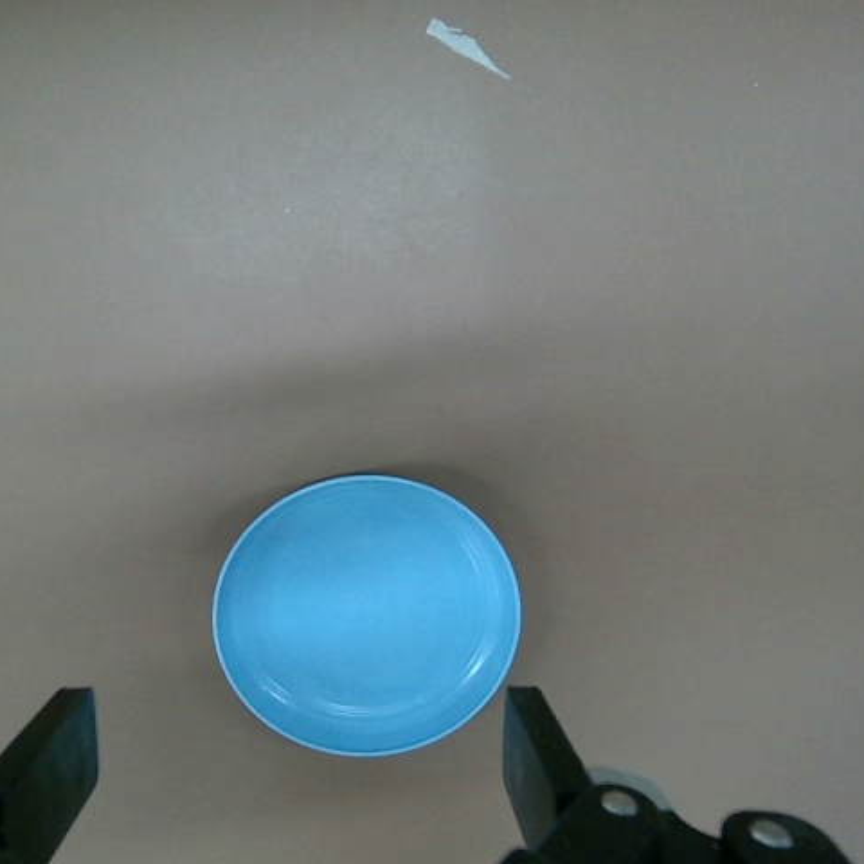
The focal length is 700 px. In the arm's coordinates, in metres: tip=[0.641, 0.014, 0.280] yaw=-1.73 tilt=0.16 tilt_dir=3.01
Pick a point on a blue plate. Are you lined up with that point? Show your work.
Blue plate: pixel (366, 611)
Where the gripper would land: (327, 423)
Offset right in the image ≈ 0.023 m
Offset up in the image ≈ -0.128 m
Image right, in the arm's axes = (cos(yaw), sin(yaw)) = (cos(-1.73), sin(-1.73)) = (-0.159, -0.987)
Image up, in the arm's axes = (-sin(yaw), cos(yaw)) = (0.987, -0.159)
Move = offset right · image right + offset up · image up = 0.023 · (-0.159, -0.987) + (-0.128) · (0.987, -0.159) = (-0.130, -0.002) m
Goal = tip + move = (0.641, 0.014) + (-0.130, -0.002) = (0.511, 0.012) m
Length of the move = √((-0.130)² + (-0.002)²) = 0.130 m
Lined up (within 0.02 m)? 0.130 ≥ 0.02, so no
